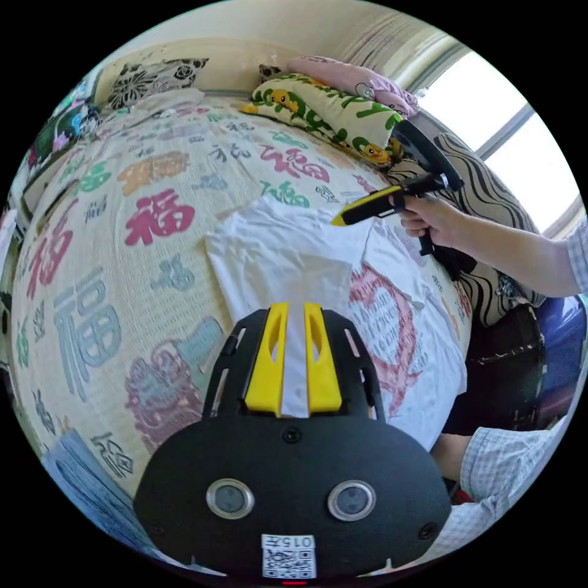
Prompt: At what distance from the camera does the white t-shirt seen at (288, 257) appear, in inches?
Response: around 11.0 in

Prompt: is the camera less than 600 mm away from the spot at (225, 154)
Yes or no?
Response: yes

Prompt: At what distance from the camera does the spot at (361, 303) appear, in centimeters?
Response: around 30.5 cm

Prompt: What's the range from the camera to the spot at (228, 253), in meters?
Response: around 0.246 m

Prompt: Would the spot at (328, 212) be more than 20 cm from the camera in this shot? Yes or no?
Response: yes

